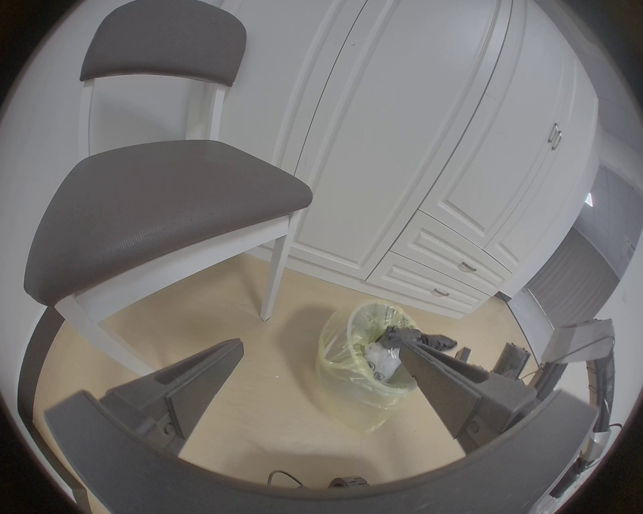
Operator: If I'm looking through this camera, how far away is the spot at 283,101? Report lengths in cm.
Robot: ~34.9cm
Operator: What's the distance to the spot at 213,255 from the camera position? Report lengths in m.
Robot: ~0.197m
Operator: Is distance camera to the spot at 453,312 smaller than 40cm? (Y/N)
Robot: N
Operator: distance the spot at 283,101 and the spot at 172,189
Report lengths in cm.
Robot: ~39.1cm
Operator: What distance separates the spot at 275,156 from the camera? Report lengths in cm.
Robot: ~44.7cm
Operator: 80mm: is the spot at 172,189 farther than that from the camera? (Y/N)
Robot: Y
